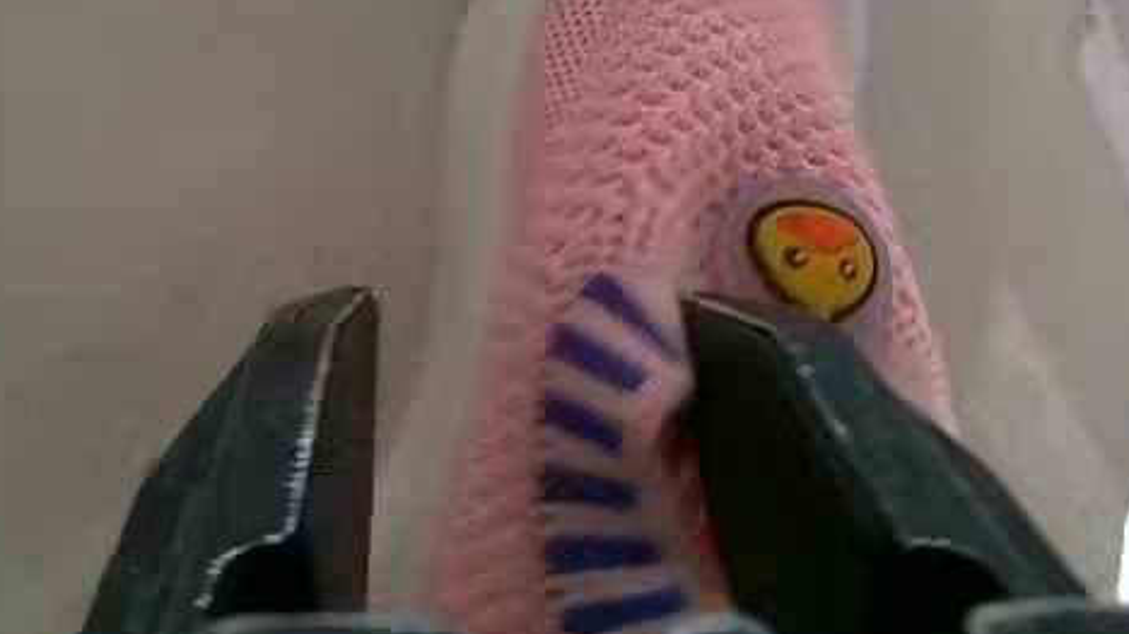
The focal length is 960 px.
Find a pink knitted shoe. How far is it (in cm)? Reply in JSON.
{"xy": [652, 141], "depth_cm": 11.6}
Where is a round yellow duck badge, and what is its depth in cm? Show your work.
Location: (814, 254)
Opposite edges: (749, 224), (874, 287)
Size in pixels = sqrt((874 - 749)^2 + (287 - 224)^2) = 140 px
Actual size: about 1.6 cm
Depth = focal length * actual size / size in pixels = 960 * 1.6 / 140 = 11.0 cm
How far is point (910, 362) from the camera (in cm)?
10.9
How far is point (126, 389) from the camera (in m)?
0.11
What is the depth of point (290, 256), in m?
0.12
